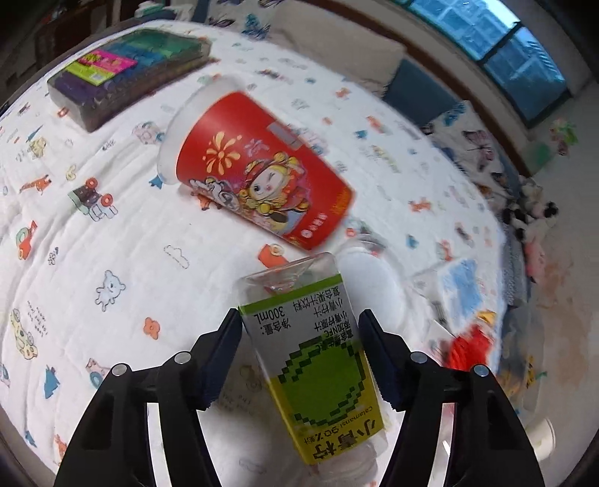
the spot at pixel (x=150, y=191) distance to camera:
0.152 metres.
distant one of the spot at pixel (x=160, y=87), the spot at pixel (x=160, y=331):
The spot at pixel (x=160, y=87).
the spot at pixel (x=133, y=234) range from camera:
0.136 metres.
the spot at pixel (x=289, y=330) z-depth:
0.096 metres.
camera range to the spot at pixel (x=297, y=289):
0.103 metres.
